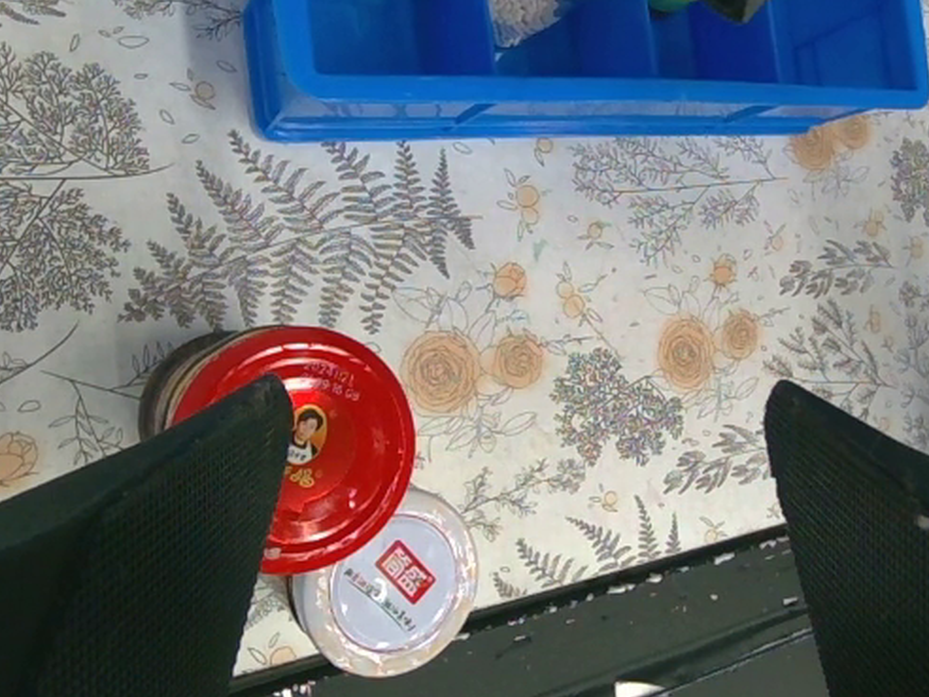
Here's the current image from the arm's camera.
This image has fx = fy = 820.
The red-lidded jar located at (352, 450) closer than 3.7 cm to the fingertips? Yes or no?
no
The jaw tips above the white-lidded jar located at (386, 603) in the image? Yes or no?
yes
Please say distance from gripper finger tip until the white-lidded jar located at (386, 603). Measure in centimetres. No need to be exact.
15
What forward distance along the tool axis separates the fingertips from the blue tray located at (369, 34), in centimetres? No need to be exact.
25
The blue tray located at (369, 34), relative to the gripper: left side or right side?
left
